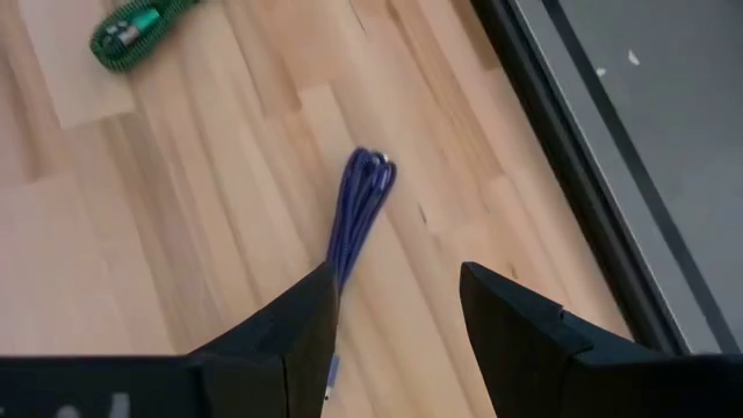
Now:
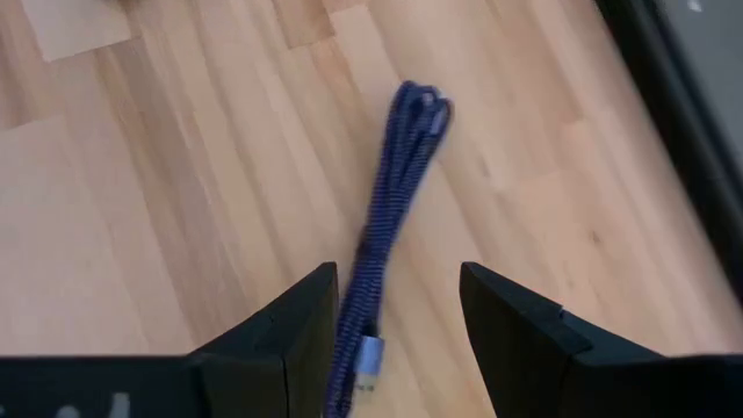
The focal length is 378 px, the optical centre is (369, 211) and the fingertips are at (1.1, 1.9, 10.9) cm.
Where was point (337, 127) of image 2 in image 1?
[302, 182]
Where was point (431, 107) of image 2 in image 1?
[378, 167]
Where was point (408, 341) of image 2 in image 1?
[359, 360]
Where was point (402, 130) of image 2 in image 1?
[355, 185]
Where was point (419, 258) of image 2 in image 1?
[368, 289]
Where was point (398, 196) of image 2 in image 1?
[353, 239]
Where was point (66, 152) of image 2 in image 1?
[74, 202]
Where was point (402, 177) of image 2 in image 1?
[355, 222]
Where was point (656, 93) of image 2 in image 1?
[559, 157]
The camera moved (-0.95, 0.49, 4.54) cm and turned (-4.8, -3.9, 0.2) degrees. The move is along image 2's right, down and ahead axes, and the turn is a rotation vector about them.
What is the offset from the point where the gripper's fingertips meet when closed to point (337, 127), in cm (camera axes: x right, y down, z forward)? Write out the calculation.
Match in image 1: (302, 182)
Lens distortion: small
Corrected for the turn = (302, 182) rotated by (4.8, 3.9, -0.2) degrees = (328, 150)
Disparity in y = 150 − 127 = 23 px
Pixels from centre = 150 − 211 = -61 px
Depth = (focal length × move down − pixels from centre × move ahead) ÷ disparity = (378 × 0.49 − (-61) × 4.54) ÷ 23 = (185.22 − (-276.94)) ÷ 23 = 462.16 ÷ 23 = 20.1 cm
Right of the camera = (x − centre x) × depth ÷ focal length = (337 − 369) × 20.1 ÷ 378 = -1.7 cm
Down from the camera = (y − centre y) × depth ÷ focal length = (127 − 211) × 20.1 ÷ 378 = -4.5 cm
From the fingertips = (right, down, depth) − fingertips = (-1.7, -4.5, 20.1) − (1.1, 1.9, 10.9) = (-2.8, -6.4, 9.2) cm
Between the fingers? no
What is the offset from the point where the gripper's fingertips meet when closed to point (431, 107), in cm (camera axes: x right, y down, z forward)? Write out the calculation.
Match in image 1: (378, 167)
Lens distortion: small
Corrected for the turn = (378, 167) rotated by (4.8, 3.9, -0.2) degrees = (404, 134)
Disparity in x = 404 − 431 = -27 px
Pixels from centre = 404 − 369 = 35 px
Depth = (focal length × move right − pixels from centre × move ahead) ÷ disparity = (378 × (-0.95) − 35 × 4.54) ÷ (-27) = (-359.1 − 158.9) ÷ (-27) = -518 ÷ (-27) = 19.2 cm
Right of the camera = (x − centre x) × depth ÷ focal length = (431 − 369) × 19.2 ÷ 378 = 3.1 cm
Down from the camera = (y − centre y) × depth ÷ focal length = (107 − 211) × 19.2 ÷ 378 = -5.3 cm
From the fingertips = (right, down, depth) − fingertips = (3.1, -5.3, 19.2) − (1.1, 1.9, 10.9) = (2.0, -7.2, 8.3) cm
Between the fingers? no
